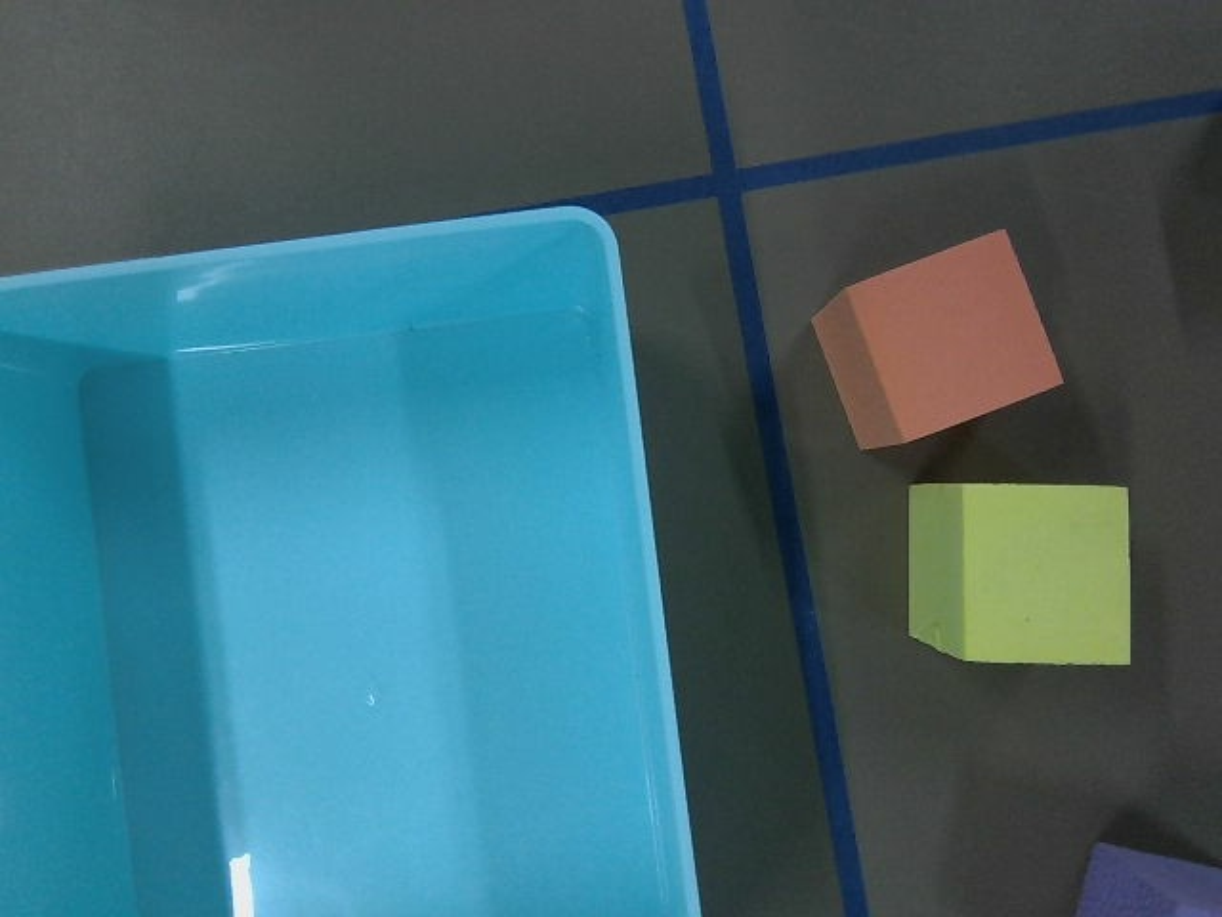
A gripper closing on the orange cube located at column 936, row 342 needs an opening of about 7.8cm.
